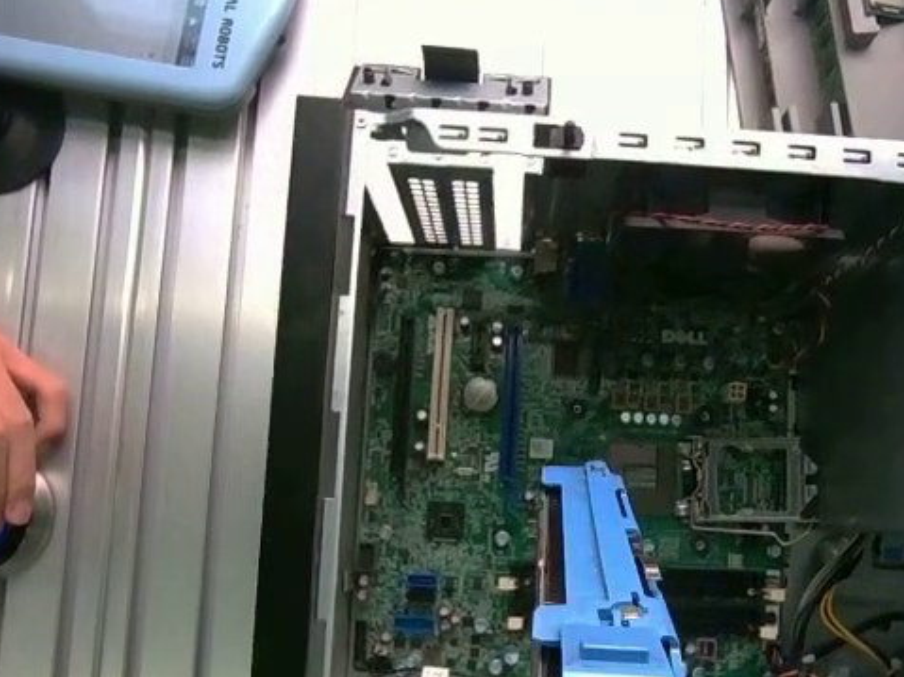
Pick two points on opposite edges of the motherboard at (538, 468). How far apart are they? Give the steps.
Actual size ≈ 24.3 cm
Edge pixels: (365, 459), (802, 482)
Apparent size = sqrt((802 - 365)^2 + (482 - 459)^2) = 438 px
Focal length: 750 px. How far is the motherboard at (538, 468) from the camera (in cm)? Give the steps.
Depth = focal length * actual size / apparent size = 750 * 24.3 / 438 = 41.6 cm
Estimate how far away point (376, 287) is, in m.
0.43
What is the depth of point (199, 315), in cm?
44.1
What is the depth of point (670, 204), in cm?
29.7
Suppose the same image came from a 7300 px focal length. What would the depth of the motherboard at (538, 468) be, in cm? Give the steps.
Depth = focal length * actual size / apparent size = 7300 * 24.3 / 438 = 405.0 cm
